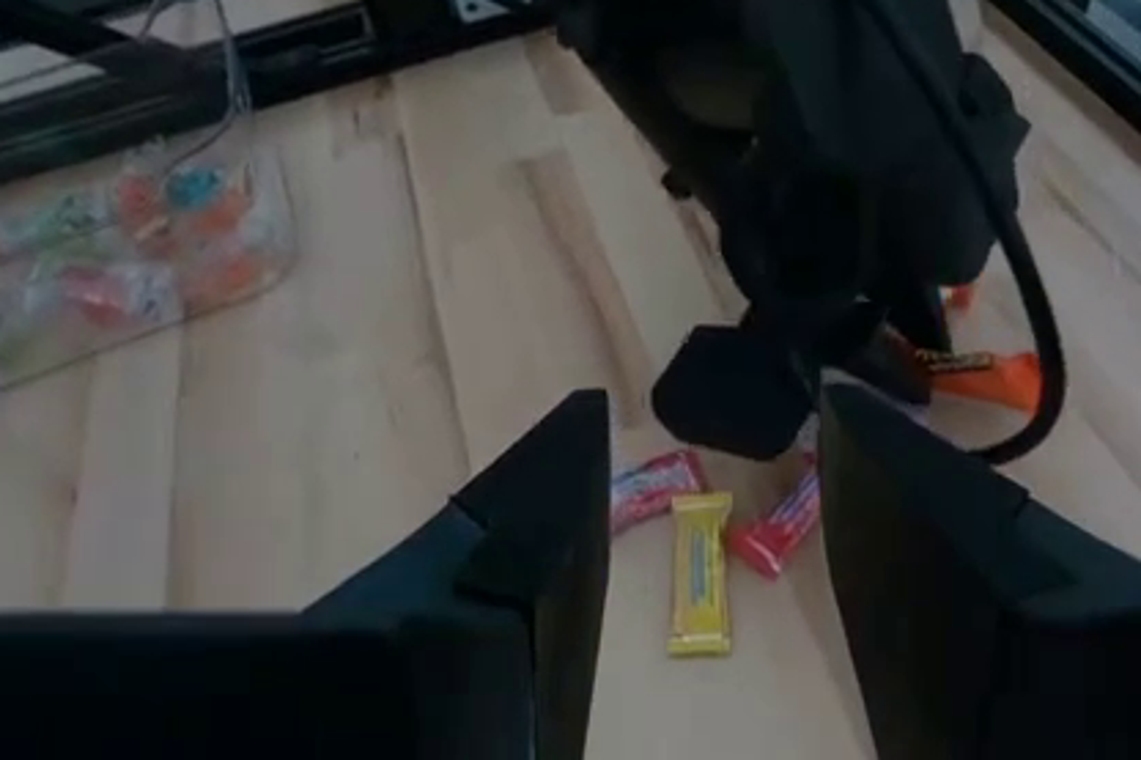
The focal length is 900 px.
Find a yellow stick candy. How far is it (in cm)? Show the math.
Location: (700, 511)
Opposite edges: (700, 495), (700, 654)
Apparent size = 654 - 495 = 159 px
True size: about 6.0 cm
Depth = focal length * true size / apparent size = 900 * 6.0 / 159 = 34.0 cm
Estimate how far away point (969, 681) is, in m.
0.07
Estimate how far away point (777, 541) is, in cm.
34.7
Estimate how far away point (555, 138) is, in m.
0.54
